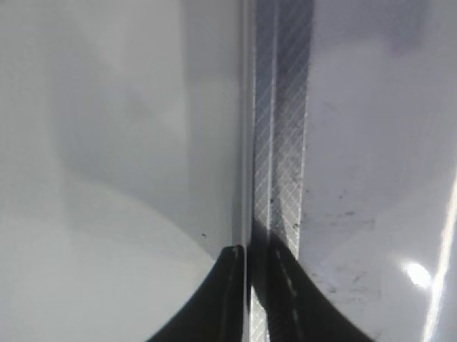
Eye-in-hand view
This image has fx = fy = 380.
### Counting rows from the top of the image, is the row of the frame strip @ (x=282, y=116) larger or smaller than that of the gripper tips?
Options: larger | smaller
smaller

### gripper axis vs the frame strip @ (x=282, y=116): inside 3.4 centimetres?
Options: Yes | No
No

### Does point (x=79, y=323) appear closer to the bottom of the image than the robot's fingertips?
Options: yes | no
yes

